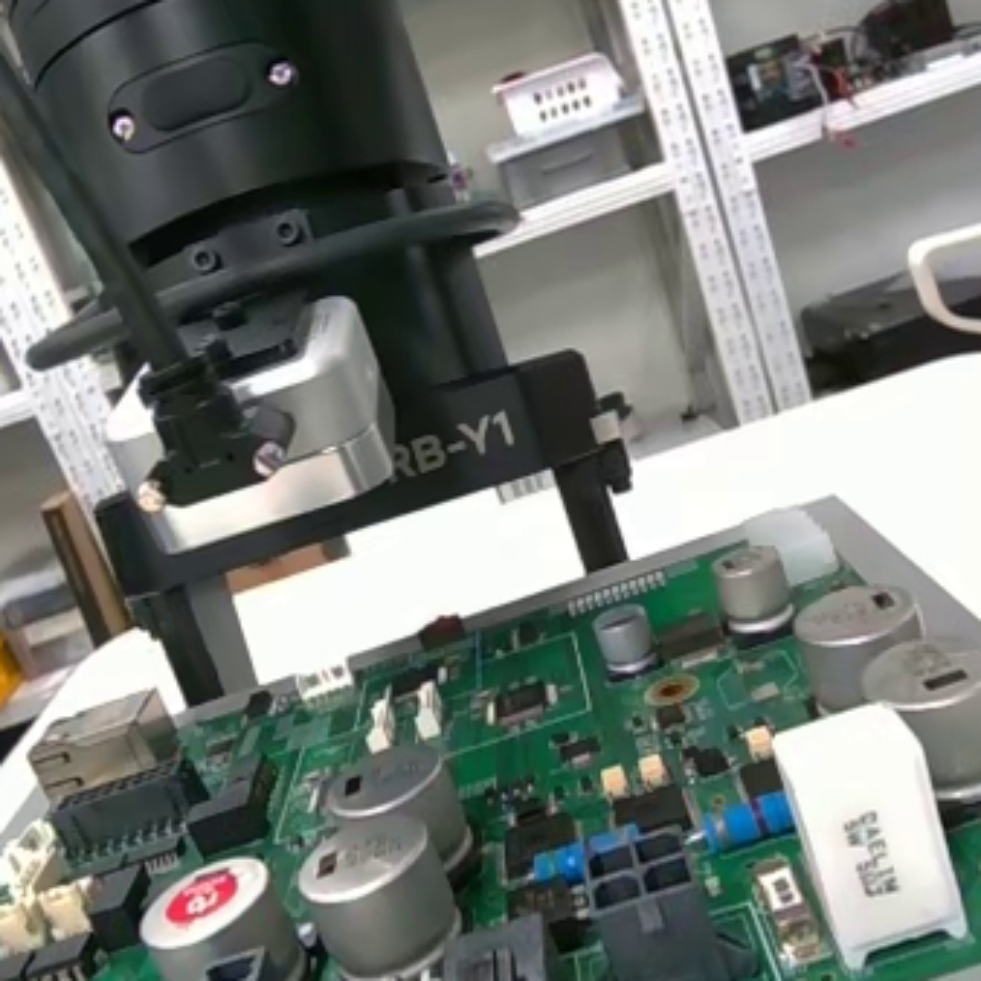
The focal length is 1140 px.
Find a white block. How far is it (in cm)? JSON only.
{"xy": [863, 822], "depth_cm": 12.8}
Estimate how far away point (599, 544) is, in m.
0.309
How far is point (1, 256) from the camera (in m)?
2.270
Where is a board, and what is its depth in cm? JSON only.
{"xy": [718, 793], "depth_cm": 17.7}
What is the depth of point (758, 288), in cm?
249.4
